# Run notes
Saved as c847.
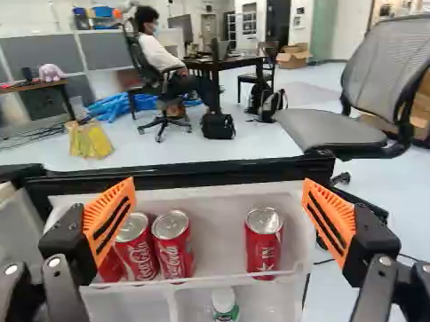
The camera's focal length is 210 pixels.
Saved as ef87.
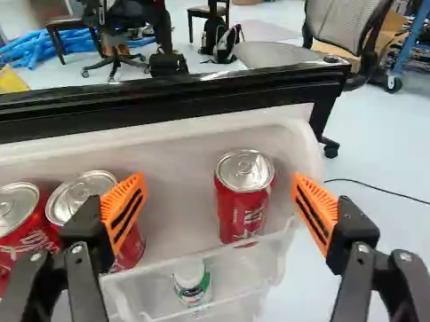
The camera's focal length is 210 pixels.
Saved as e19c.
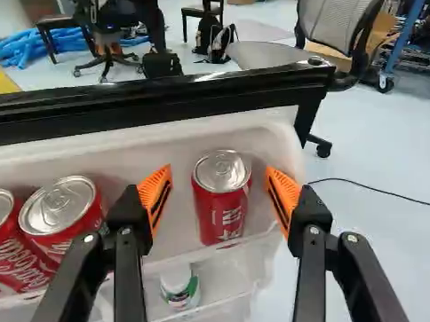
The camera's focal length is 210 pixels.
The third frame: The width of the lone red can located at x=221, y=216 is 4.9 centimeters.
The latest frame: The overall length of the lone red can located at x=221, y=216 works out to 9.6 centimeters.
